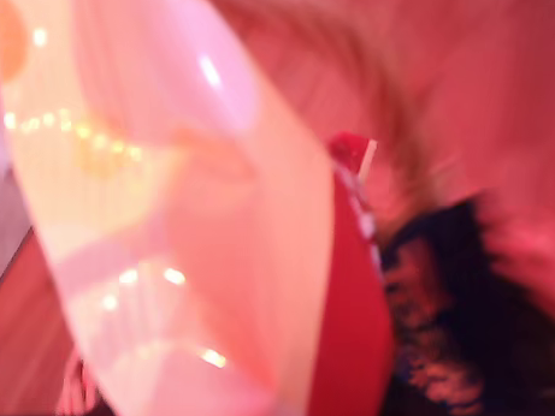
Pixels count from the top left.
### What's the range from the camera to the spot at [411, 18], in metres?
0.448 m

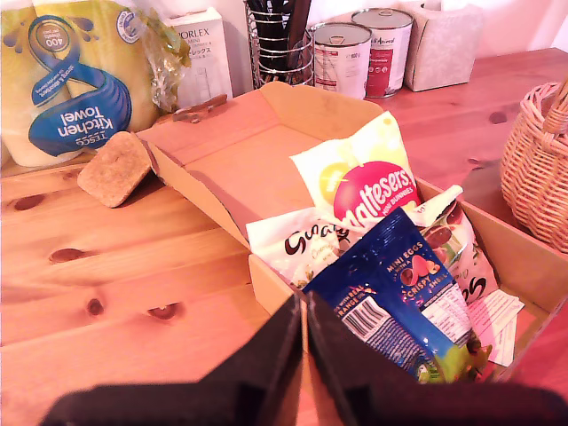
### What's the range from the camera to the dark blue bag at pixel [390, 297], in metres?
0.326 m

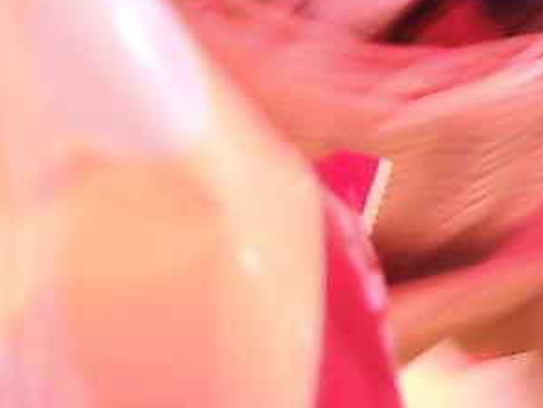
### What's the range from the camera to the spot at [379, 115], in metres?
0.254 m

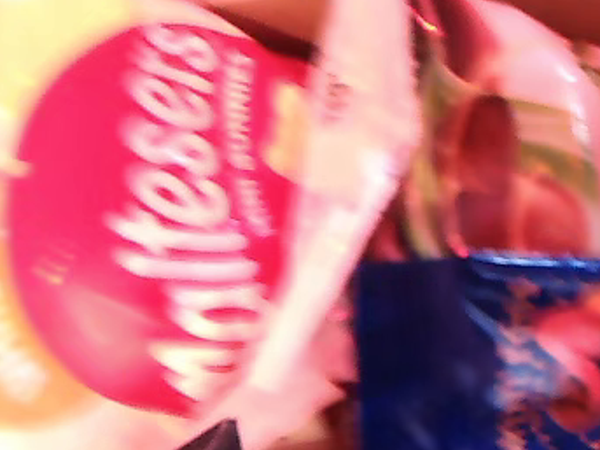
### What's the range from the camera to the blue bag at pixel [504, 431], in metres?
0.147 m

